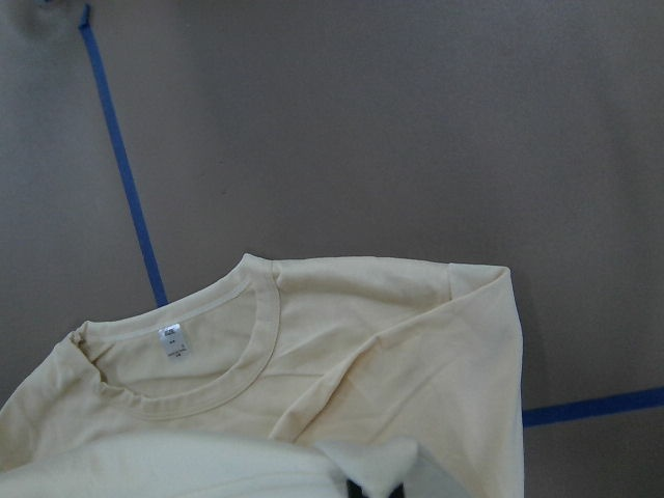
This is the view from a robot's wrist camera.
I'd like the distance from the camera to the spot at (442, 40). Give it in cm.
Approx. 28.2 cm.
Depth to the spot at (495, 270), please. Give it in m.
Approx. 0.277 m.
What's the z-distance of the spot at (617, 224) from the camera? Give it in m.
Approx. 0.259 m.
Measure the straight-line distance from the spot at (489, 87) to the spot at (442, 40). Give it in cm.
Approx. 4.0 cm.
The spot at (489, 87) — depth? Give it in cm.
Approx. 27.6 cm.
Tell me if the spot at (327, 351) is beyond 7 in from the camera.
Yes.
